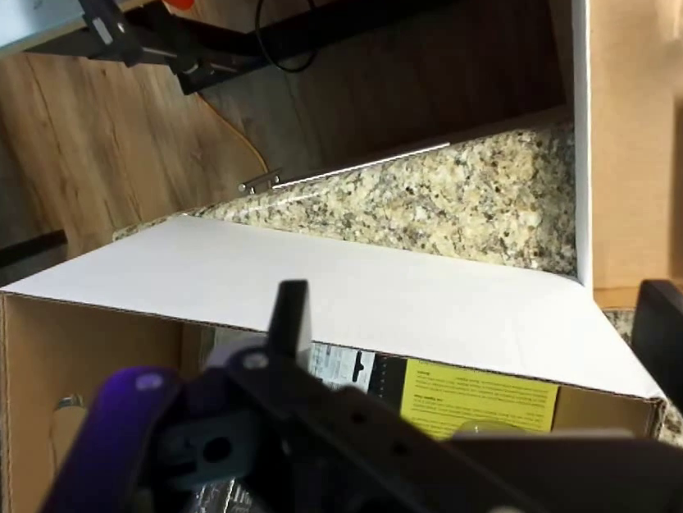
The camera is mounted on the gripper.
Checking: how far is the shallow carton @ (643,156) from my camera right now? around 1.7 ft
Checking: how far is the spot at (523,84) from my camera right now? around 4.3 ft
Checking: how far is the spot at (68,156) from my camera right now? around 5.2 ft
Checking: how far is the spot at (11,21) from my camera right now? around 1.5 ft
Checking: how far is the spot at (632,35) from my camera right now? around 1.6 ft
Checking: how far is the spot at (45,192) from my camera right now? around 5.3 ft
